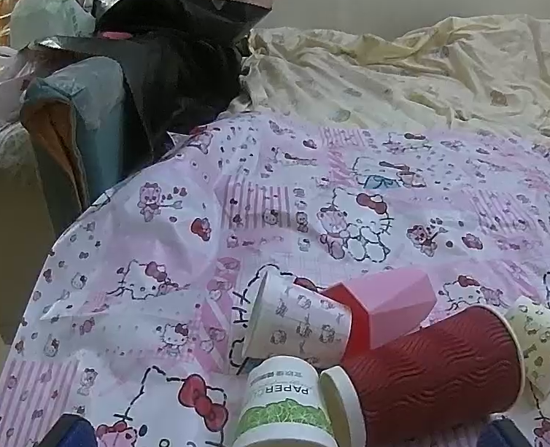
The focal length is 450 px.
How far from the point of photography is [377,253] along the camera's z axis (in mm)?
503

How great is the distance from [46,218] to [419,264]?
1.901 feet

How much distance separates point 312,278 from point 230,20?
885 millimetres

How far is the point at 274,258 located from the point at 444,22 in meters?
1.269

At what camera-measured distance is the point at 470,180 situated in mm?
644

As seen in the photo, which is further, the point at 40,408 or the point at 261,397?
the point at 40,408

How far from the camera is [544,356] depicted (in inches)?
11.60

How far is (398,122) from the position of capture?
93.3 centimetres

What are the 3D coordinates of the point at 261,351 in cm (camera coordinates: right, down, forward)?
(-1.0, 9.3, 31.8)

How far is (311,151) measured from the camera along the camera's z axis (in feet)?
2.448

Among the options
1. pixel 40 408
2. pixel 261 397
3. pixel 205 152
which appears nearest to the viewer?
pixel 261 397

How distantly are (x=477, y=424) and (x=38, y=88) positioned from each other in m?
0.520

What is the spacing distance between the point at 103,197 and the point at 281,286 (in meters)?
0.284

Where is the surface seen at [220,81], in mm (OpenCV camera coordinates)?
(-142, -377, 1139)

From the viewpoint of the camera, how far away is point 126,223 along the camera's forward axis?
1.509 ft

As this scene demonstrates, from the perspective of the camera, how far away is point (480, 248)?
501mm

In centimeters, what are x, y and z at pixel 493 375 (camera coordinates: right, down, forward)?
(14.4, 9.6, 25.8)

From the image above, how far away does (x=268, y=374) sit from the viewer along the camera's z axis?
0.278 m

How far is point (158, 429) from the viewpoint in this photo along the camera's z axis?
277 mm

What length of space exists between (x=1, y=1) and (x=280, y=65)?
113.28 inches

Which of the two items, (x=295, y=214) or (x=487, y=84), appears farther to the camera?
(x=487, y=84)

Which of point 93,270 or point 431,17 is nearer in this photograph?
point 93,270

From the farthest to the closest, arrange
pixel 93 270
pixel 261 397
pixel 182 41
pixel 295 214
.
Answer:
1. pixel 182 41
2. pixel 295 214
3. pixel 93 270
4. pixel 261 397
